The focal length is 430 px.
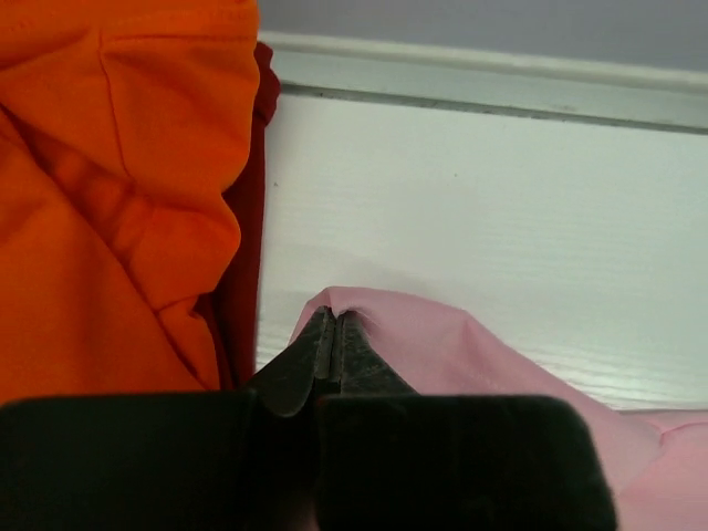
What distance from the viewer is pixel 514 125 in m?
0.22

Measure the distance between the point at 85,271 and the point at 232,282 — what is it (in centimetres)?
5.7

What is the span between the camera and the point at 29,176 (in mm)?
149

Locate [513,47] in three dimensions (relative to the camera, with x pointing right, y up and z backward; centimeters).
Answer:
(8.2, 11.8, -22.6)

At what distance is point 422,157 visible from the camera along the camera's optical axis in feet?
0.71

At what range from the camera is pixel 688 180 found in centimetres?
21.5

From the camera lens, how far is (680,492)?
18.3 cm

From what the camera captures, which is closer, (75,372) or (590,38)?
(75,372)

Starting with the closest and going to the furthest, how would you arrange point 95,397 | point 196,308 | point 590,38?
point 95,397, point 196,308, point 590,38

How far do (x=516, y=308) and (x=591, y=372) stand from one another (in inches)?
1.74

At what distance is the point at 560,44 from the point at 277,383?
229mm

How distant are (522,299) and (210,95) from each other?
160 millimetres

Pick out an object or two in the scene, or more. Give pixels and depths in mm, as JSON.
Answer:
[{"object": "raised lip", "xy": [487, 77], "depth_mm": 229}]

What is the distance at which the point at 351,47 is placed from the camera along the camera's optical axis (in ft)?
0.76

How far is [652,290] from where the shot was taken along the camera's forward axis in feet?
0.67

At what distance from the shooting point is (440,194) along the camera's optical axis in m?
0.21

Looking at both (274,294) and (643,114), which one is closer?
(274,294)

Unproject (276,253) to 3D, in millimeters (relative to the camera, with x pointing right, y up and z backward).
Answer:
(-39, 9, -207)
